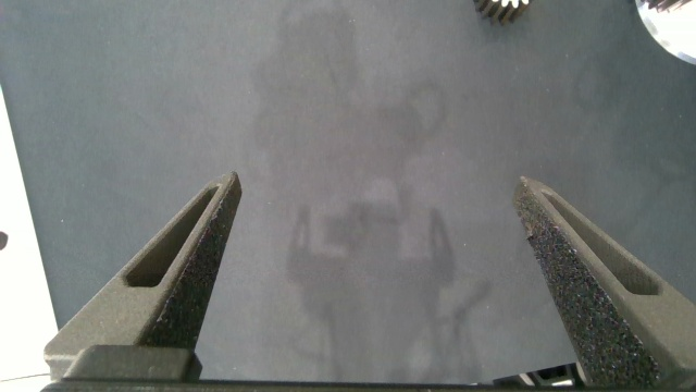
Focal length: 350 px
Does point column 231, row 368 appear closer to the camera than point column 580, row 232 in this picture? no
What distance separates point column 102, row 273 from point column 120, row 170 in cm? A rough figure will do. about 9 centimetres
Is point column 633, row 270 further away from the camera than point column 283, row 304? no
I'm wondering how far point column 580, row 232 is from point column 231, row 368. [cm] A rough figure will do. about 28 centimetres
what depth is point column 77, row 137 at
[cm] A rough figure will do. about 29 centimetres
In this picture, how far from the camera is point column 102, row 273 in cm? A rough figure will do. about 29 centimetres
